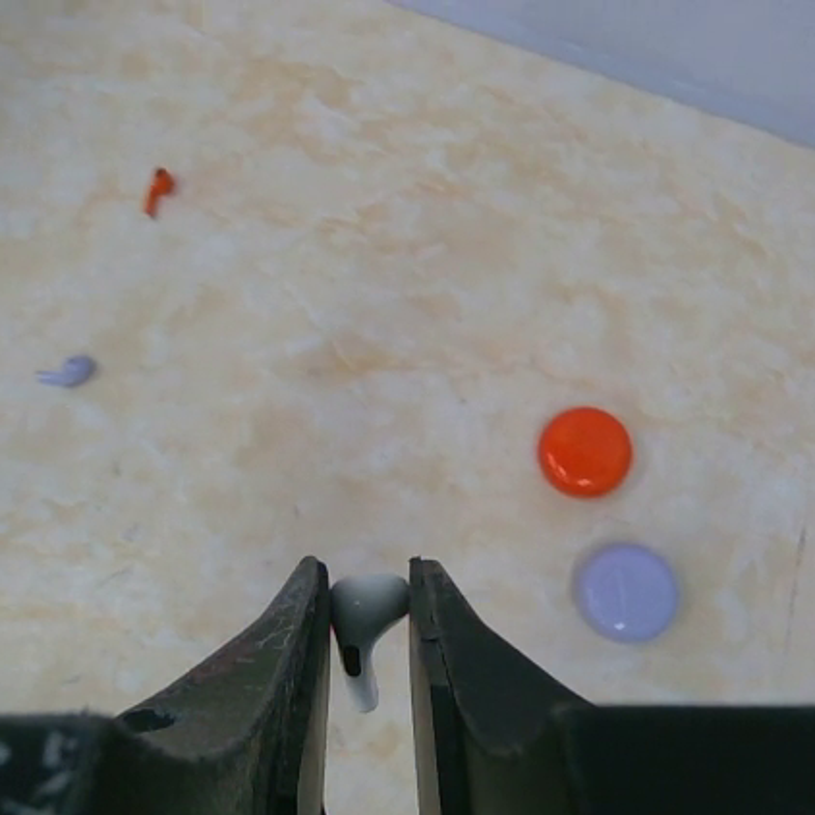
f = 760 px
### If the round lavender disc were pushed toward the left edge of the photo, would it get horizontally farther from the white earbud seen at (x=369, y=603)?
no

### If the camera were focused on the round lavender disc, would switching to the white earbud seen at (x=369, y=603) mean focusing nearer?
yes

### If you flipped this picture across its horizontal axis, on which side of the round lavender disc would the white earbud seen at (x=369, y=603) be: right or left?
left

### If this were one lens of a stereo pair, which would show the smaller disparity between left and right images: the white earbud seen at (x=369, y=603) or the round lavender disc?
the round lavender disc

